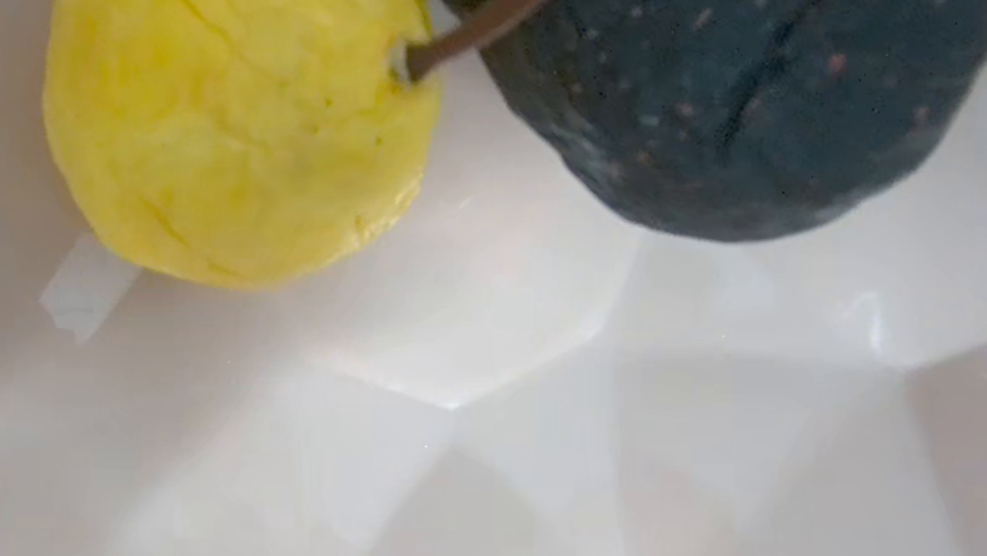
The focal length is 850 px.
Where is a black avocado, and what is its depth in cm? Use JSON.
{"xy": [743, 75], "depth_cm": 10.4}
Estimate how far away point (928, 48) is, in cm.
10.6
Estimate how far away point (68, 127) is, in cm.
11.6
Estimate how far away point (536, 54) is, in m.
0.110
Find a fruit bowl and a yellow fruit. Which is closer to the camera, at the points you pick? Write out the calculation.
Fruit bowl: pixel (468, 408), depth ≈ 16.7 cm
Yellow fruit: pixel (234, 112), depth ≈ 11.0 cm
Comparison: 11.0 < 16.7
Answer: yellow fruit
